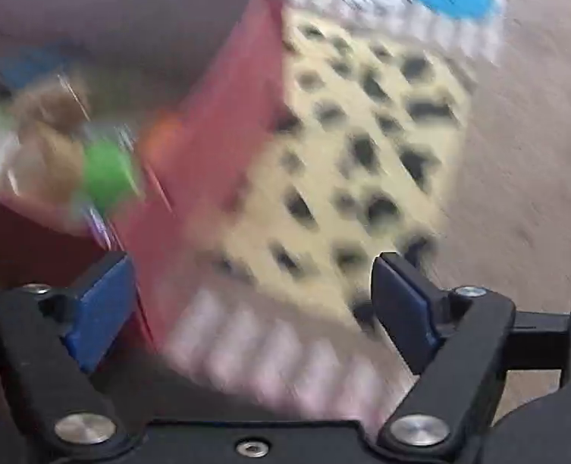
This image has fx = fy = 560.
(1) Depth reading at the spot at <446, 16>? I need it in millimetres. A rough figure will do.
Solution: 487 mm
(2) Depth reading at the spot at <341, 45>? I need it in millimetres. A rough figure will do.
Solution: 447 mm
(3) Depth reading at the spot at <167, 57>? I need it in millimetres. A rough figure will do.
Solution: 386 mm
